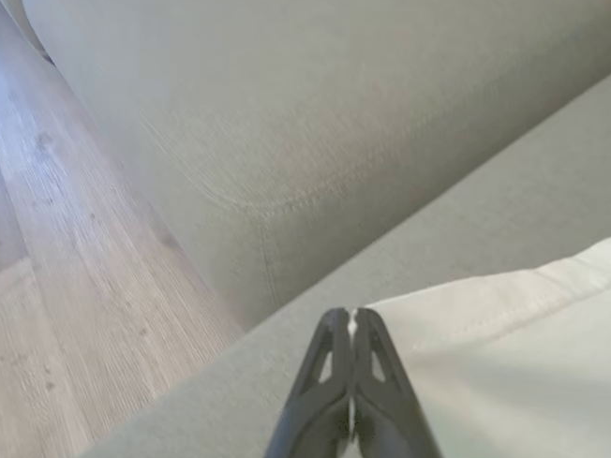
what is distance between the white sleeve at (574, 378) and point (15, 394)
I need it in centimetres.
81.4 cm

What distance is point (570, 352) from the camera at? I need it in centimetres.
18.2 cm

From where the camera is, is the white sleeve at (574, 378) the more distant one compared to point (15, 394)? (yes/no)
no

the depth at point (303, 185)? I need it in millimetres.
394 mm

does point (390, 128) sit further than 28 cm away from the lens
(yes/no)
yes

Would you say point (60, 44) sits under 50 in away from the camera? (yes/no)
yes

